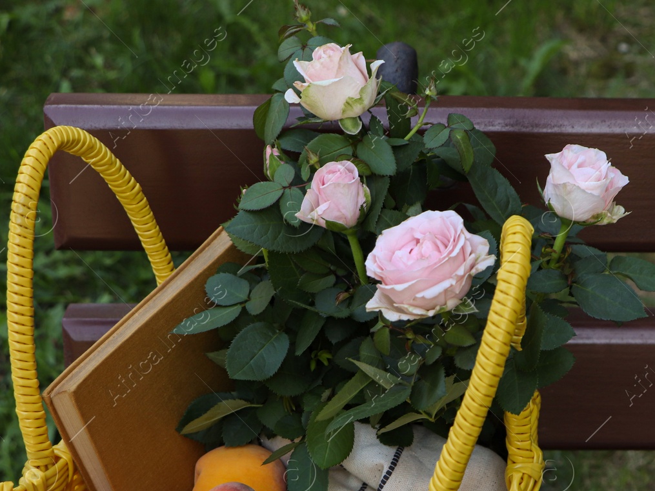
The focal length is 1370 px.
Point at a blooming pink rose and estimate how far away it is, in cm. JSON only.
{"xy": [424, 265], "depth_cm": 75.8}
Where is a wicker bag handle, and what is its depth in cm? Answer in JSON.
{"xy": [475, 399], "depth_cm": 74.5}
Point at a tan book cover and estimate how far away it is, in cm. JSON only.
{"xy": [144, 395], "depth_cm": 93.5}
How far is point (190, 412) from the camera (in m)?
0.957
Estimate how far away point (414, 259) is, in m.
0.764
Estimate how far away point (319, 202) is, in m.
0.826
